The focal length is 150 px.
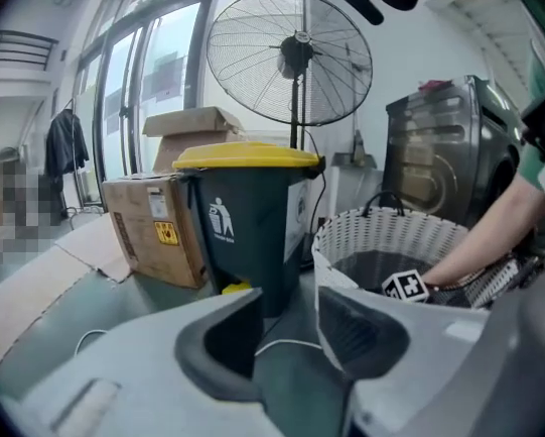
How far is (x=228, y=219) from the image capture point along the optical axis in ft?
1.250

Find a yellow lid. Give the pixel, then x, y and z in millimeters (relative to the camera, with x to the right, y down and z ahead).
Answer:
(248, 157), at (-45, -111, 267)

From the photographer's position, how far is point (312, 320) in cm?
47.5

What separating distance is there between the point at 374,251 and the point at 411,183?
0.360m

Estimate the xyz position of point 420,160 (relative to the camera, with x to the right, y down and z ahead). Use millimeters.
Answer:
(555, -216, 402)

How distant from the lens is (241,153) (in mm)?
278

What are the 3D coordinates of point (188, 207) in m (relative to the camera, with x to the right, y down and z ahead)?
(-0.256, -0.033, 0.436)

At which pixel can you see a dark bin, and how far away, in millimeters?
(248, 226), 357 millimeters

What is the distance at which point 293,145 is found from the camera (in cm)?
69.1

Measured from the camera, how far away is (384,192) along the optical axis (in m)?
0.339

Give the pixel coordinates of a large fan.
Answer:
(291,57)

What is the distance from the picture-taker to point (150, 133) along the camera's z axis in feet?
2.349

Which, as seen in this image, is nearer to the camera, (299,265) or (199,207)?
(199,207)

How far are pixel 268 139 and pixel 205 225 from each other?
3.100ft

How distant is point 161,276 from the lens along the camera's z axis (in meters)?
0.621

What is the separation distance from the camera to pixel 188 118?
679 mm

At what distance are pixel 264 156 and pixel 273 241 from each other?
0.196 metres

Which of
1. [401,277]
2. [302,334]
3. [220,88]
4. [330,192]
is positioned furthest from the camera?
[220,88]

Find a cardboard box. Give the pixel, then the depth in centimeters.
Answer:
(152, 235), 52.3 centimeters

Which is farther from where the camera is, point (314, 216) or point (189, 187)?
point (314, 216)

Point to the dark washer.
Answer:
(444, 176)

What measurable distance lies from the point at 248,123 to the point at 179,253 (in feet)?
3.482
